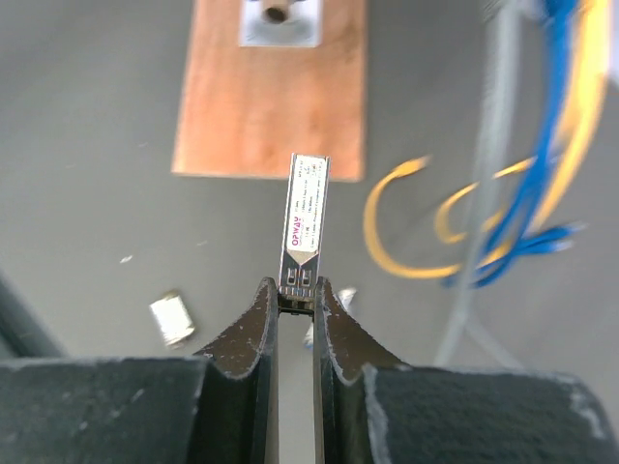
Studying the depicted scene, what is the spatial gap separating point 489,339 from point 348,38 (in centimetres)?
39.8

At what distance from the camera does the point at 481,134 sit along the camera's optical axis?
45.4cm

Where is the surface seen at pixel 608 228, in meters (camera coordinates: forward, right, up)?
(0.429, 0.344, 0.008)

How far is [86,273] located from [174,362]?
476 mm

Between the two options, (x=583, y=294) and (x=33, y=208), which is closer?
(x=583, y=294)

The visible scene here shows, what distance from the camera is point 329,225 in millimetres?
440

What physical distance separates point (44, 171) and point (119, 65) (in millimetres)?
166

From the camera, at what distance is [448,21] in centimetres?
48.7

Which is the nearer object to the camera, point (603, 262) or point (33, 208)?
point (603, 262)

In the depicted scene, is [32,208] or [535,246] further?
[32,208]

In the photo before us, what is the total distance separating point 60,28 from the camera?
0.502 metres

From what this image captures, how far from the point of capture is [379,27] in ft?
1.596

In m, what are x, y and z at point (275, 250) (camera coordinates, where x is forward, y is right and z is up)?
(0.436, -0.039, -0.018)

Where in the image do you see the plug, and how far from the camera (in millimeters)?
(304, 217), 128 millimeters

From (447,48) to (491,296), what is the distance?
0.313 m

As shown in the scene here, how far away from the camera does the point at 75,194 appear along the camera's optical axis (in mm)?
457

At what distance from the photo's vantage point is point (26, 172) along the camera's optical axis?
0.465 m

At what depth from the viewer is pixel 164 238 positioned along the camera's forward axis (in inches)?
17.46

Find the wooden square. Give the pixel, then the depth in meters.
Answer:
(271,92), 0.463 meters
